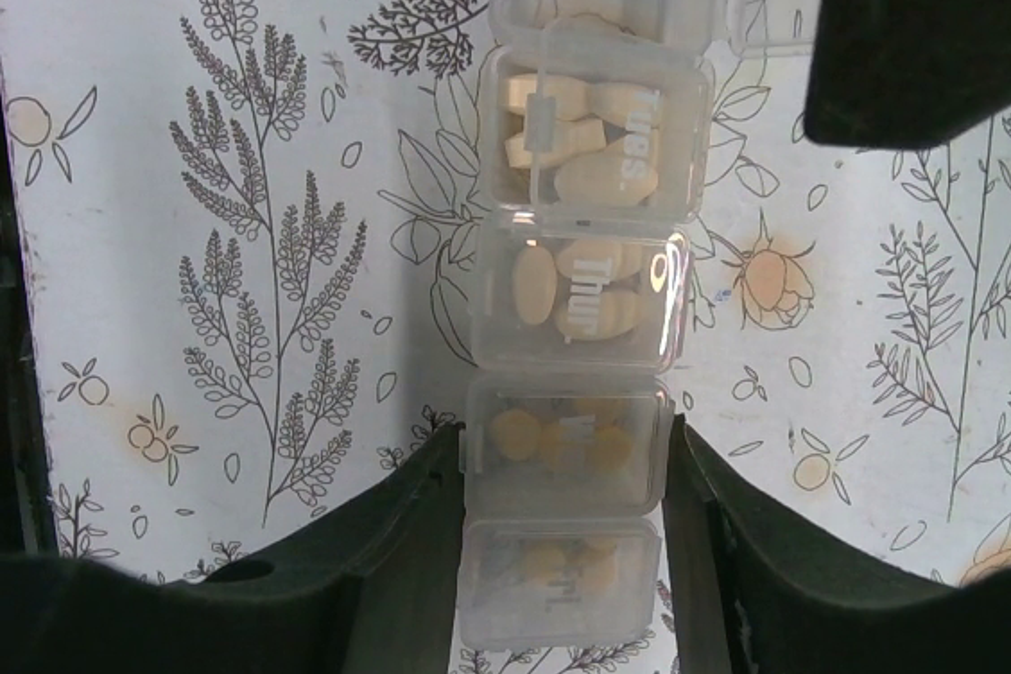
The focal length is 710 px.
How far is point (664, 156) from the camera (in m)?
0.135
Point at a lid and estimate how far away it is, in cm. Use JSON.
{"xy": [563, 447], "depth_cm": 13.6}
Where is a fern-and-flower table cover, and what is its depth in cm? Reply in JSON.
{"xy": [241, 90], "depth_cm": 13.3}
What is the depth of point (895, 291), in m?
0.161
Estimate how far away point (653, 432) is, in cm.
13.9
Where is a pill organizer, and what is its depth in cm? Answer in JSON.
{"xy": [540, 581], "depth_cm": 14.0}
